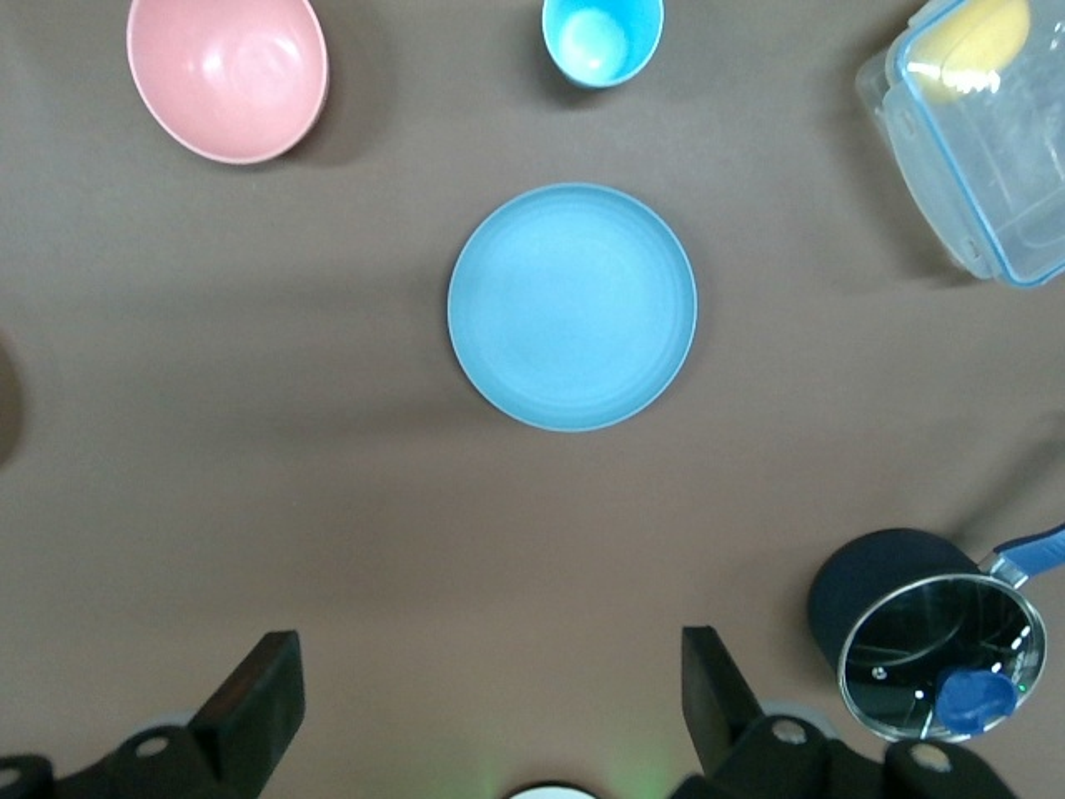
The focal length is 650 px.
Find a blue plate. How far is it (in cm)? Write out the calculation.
Location: (571, 308)
Opposite edges: (448, 307), (698, 307)
Size in pixels = 698 - 448 = 250 px
Real size ≈ 20.2 cm
Distance from the camera = focal length × real size / size in pixels = 650 × 20.2 / 250 = 52.5 cm
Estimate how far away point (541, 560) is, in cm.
60.2
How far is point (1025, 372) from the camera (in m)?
0.543
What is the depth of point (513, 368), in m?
0.542
